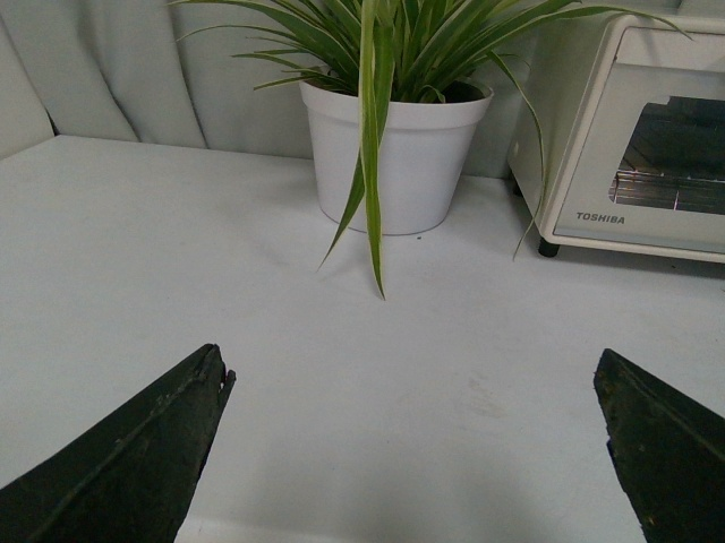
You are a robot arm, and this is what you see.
Q: Is the oven located at (634, 136) still farther away than 20 centimetres along the line the tool tip is pointing?
A: yep
Q: How much lateral travel brings the tool tip in line with the oven located at (634, 136), in centimetres? A rough figure will do. Write numbers in words.
A: twenty centimetres to the right
